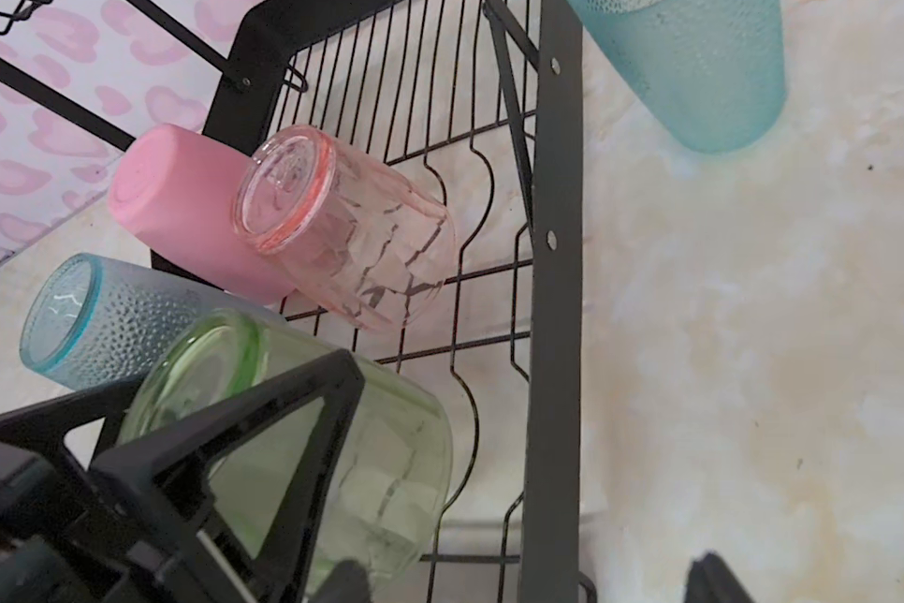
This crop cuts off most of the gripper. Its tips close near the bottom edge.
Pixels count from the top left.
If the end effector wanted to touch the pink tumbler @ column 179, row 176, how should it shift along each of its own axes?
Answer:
7.1 inches to the left, 1.5 inches down, 10.2 inches forward
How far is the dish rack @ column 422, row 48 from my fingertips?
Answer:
17.1 inches
